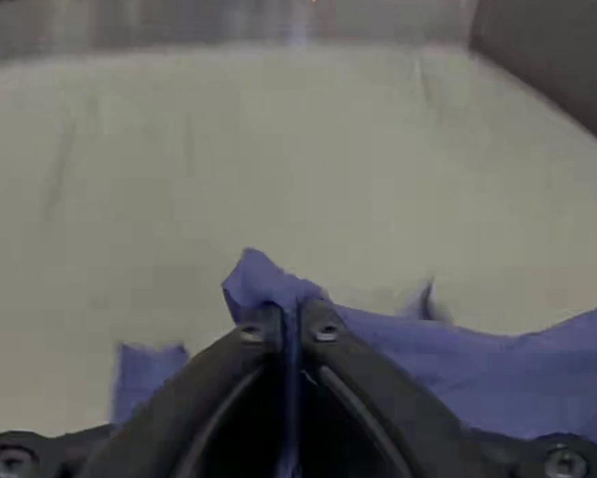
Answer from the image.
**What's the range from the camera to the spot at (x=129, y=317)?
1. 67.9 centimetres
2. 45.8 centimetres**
2. 45.8 centimetres

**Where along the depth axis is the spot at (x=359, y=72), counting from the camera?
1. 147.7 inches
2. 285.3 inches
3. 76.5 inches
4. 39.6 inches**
4. 39.6 inches

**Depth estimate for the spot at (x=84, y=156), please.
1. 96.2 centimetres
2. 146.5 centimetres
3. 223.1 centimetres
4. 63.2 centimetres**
4. 63.2 centimetres

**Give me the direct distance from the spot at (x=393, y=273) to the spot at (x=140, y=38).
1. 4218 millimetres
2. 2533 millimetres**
2. 2533 millimetres

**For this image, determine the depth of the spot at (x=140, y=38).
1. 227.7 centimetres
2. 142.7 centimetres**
1. 227.7 centimetres

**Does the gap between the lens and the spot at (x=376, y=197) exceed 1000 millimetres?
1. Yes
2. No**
2. No

